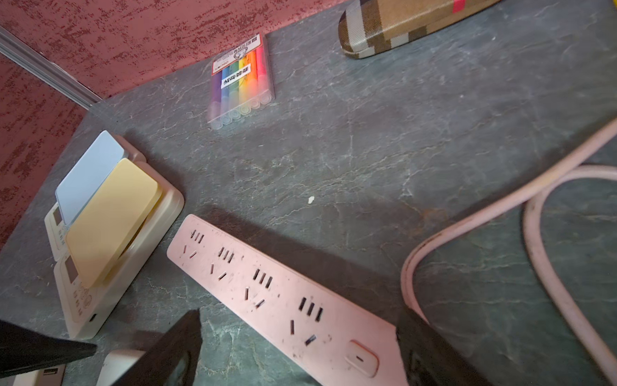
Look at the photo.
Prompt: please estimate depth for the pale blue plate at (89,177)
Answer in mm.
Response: around 339 millimetres

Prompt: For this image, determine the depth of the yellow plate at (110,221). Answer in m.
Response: around 0.267 metres

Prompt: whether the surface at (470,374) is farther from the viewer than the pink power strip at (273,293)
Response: no

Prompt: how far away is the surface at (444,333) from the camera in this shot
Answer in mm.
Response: around 146 millimetres

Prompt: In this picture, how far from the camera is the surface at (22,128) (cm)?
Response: around 49.8 centimetres

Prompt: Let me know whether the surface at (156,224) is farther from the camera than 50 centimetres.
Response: no

